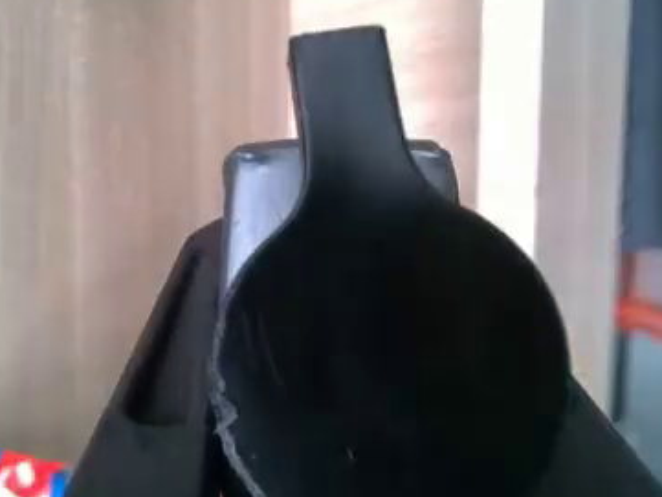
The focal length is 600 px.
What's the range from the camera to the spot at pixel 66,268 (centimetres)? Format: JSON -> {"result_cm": 35.9}
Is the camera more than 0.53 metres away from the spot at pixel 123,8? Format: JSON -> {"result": false}
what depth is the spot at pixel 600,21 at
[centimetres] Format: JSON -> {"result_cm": 33.6}
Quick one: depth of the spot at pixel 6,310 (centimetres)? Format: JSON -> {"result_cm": 32.8}
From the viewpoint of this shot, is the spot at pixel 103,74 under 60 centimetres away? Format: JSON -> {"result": true}
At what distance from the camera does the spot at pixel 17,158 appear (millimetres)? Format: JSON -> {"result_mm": 331}
